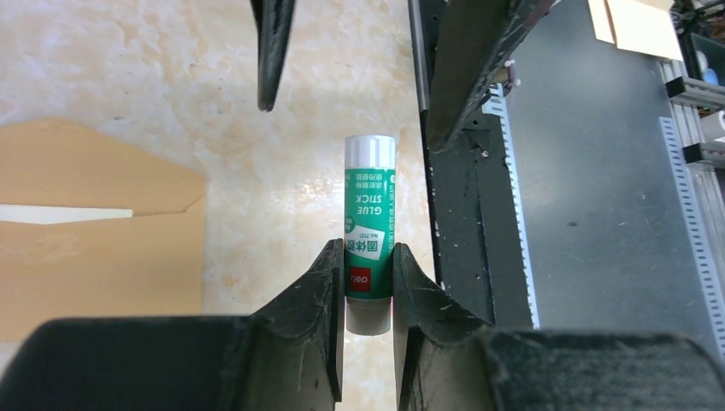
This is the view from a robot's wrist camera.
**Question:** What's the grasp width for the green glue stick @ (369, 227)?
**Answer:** 1.9 centimeters

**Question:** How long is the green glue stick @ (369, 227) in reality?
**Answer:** 7.3 centimeters

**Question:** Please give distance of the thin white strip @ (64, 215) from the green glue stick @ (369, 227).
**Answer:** 28.1 centimeters

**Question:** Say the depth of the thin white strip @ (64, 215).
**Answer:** 28.4 centimeters

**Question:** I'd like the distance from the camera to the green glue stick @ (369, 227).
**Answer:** 13.3 centimeters

